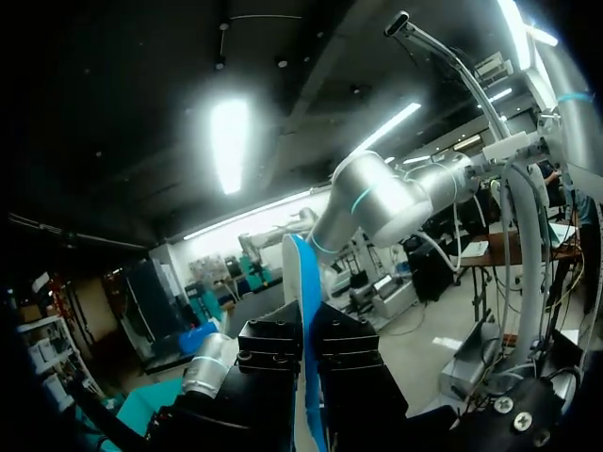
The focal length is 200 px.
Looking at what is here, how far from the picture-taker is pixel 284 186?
5.91 m

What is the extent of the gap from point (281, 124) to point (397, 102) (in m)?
2.73

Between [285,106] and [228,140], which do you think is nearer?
[228,140]

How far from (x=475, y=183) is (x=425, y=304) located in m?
1.78

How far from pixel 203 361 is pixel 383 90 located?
4407mm

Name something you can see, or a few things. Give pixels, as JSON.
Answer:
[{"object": "insole", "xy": [303, 311]}]

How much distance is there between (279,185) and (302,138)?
81.00 inches

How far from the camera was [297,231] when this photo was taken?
52.69 inches

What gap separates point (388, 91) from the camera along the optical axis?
3022 millimetres

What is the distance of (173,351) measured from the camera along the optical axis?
1.09 meters

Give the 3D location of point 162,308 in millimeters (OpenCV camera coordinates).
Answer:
(-1274, 644, 1267)

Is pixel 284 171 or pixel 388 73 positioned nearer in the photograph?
pixel 388 73

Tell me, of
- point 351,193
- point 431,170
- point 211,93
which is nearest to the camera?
point 351,193

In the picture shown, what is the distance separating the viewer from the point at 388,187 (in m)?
0.32

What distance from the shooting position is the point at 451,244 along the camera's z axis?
1.82 meters

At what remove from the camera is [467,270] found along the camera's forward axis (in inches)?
72.81

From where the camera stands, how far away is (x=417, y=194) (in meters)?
0.33

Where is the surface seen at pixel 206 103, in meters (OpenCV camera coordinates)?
(-1.393, -1.752, 1.964)
